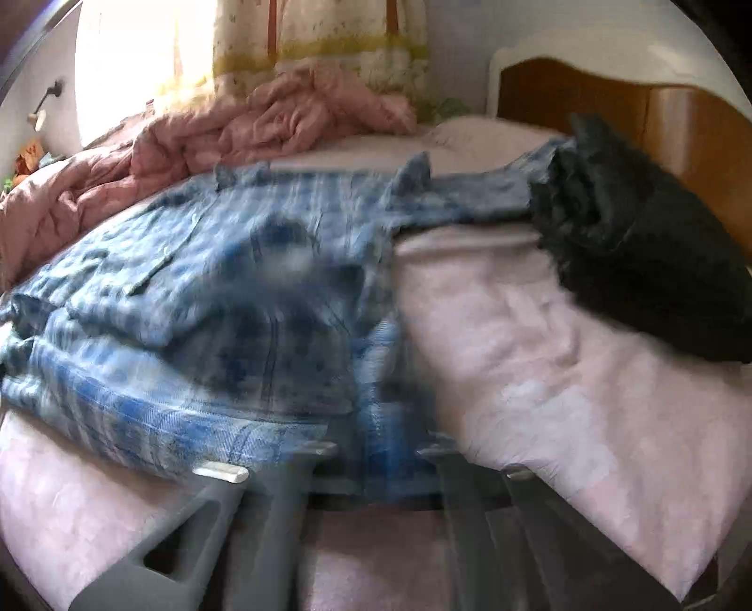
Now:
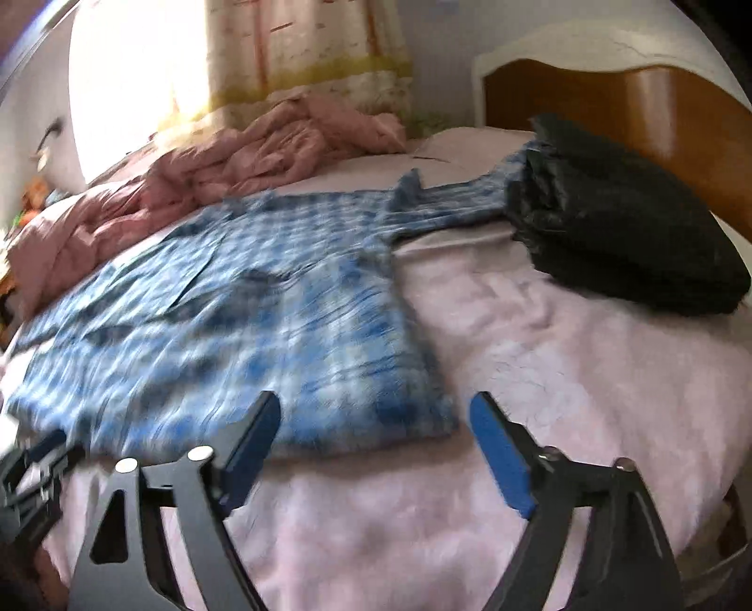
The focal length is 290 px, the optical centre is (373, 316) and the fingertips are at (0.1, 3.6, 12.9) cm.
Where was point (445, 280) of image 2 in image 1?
[455, 289]
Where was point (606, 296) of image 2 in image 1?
[634, 330]
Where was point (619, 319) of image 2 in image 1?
[646, 360]
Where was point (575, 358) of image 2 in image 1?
[603, 408]
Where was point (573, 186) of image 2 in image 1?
[619, 199]
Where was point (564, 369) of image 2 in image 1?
[592, 420]
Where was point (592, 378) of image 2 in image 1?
[619, 434]
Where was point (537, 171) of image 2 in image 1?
[572, 175]
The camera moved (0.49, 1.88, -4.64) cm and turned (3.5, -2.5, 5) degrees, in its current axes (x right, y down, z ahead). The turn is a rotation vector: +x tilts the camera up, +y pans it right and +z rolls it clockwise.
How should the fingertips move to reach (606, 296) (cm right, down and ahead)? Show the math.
Match in image 1: (634, 330)
Lens distortion: too large to triangulate
Depth ≈ 19.5 cm
Right of the camera ≈ 20.6 cm
Down from the camera ≈ -1.8 cm
Offset = (right, down, depth) - fingertips = (20.6, -1.8, 19.5) - (0.1, 3.6, 12.9) = (20.5, -5.4, 6.6) cm
Between the fingers? no
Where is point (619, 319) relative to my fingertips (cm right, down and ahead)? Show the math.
Match in image 1: (646, 360)
Lens distortion: too large to triangulate
Depth ≈ 17.1 cm
Right of the camera ≈ 19.8 cm
Down from the camera ≈ 0.3 cm
Offset = (right, down, depth) - fingertips = (19.8, 0.3, 17.1) - (0.1, 3.6, 12.9) = (19.7, -3.3, 4.2) cm
Between the fingers? no
